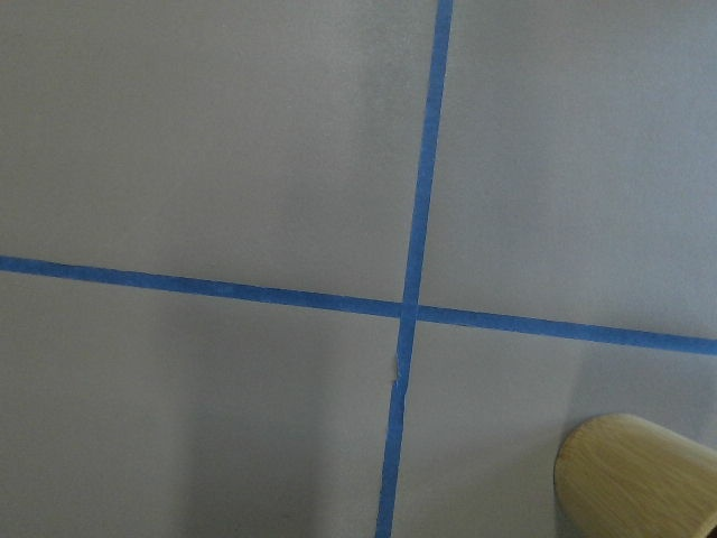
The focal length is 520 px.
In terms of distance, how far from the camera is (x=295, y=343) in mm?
334

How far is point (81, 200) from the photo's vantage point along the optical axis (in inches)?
13.46

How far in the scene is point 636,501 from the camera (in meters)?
0.258

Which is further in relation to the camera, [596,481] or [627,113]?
[627,113]

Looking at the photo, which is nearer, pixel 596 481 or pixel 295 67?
pixel 596 481

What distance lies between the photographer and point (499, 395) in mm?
330

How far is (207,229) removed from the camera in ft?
1.112

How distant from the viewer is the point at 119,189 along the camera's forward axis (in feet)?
1.121

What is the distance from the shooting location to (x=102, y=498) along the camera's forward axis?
33.3cm

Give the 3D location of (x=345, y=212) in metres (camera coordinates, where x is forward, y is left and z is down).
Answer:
(0.337, 0.009, -0.036)

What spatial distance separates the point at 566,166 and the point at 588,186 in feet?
0.063

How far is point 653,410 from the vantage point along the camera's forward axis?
327mm

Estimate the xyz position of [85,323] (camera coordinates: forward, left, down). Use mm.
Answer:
(338, 179, 37)

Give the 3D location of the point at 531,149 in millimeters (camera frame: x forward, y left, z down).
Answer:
(336, -111, -76)

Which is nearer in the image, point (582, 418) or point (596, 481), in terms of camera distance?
point (596, 481)

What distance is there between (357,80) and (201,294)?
174mm

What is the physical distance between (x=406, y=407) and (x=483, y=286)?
92mm

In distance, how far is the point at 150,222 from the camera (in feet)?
1.116

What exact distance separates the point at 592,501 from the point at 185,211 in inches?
11.72

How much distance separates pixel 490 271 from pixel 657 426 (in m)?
0.138

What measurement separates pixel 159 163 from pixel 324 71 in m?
0.124
